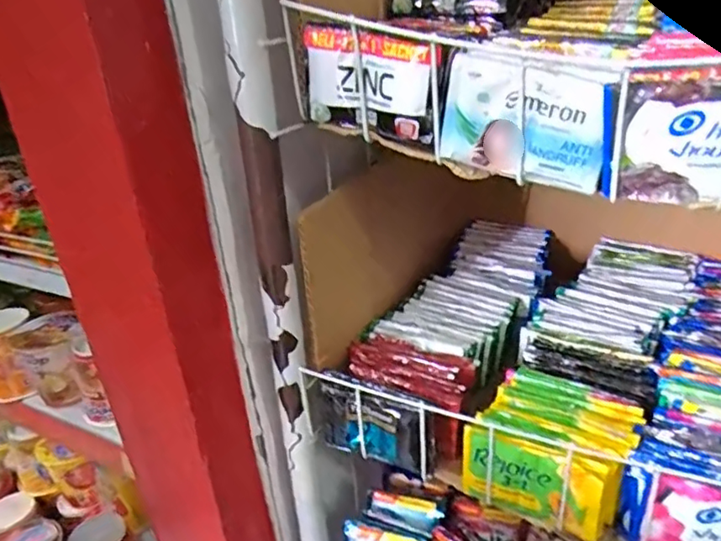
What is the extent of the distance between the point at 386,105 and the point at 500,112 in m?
0.069

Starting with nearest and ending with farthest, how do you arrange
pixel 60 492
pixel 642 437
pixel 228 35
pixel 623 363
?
1. pixel 228 35
2. pixel 642 437
3. pixel 623 363
4. pixel 60 492

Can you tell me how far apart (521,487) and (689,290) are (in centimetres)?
28.9

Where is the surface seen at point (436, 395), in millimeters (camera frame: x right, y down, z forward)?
(58, 95, 434)

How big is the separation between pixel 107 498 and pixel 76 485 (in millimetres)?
59

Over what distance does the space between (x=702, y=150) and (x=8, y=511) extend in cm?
110.6

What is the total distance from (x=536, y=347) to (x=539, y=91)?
0.249 metres

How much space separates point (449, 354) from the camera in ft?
1.585

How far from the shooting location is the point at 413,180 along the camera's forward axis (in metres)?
0.594

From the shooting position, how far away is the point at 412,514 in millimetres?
573

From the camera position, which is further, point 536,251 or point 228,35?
point 536,251

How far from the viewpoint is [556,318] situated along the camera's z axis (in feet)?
1.742

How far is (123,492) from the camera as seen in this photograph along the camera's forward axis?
2.821ft

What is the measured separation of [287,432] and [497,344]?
20.5 cm

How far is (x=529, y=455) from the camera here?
1.266ft

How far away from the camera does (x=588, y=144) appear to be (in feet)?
0.987

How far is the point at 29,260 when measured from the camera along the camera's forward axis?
738mm

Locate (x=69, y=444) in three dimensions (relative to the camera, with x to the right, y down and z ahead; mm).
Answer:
(-451, 270, 887)

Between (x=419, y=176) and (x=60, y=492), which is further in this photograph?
(x=60, y=492)

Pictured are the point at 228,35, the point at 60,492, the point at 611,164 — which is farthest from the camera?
the point at 60,492

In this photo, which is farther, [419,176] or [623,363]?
[419,176]

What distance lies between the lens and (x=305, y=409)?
0.466m

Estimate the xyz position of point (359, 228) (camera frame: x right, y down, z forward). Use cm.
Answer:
(-0.1, -4.2, 57.6)
